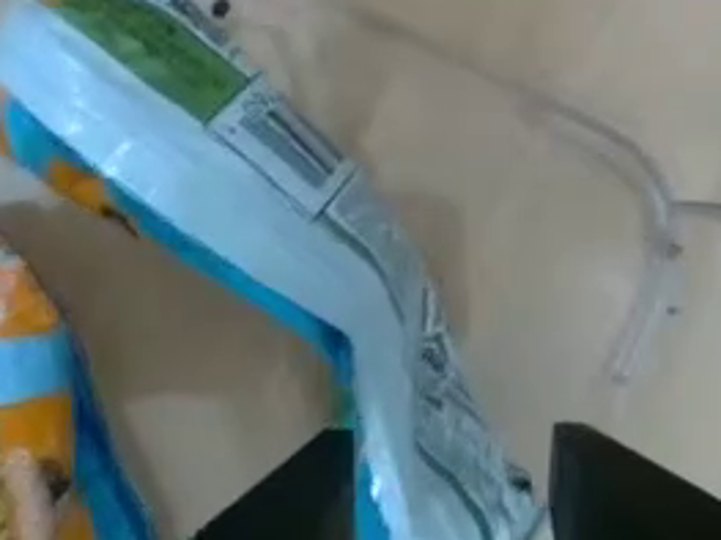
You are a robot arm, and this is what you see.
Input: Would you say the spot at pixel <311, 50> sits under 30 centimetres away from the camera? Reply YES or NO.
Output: YES
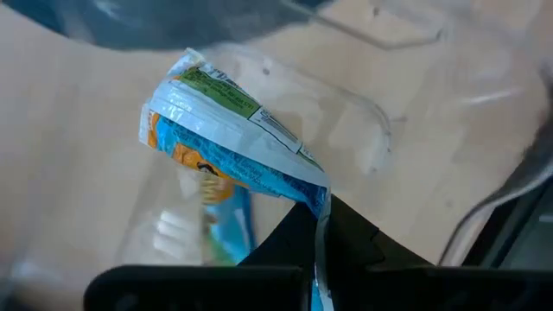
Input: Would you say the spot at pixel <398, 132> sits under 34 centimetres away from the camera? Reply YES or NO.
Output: YES
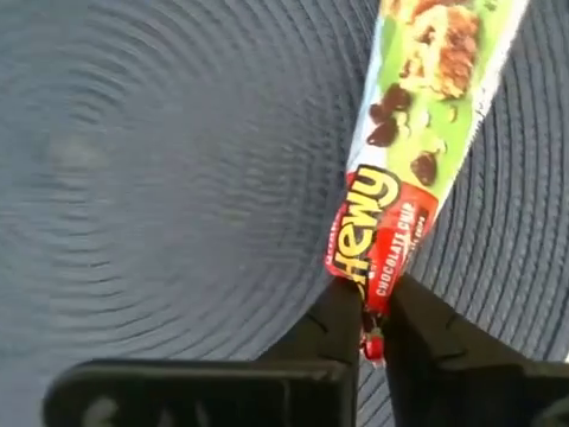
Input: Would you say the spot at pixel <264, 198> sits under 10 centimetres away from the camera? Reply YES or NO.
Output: NO
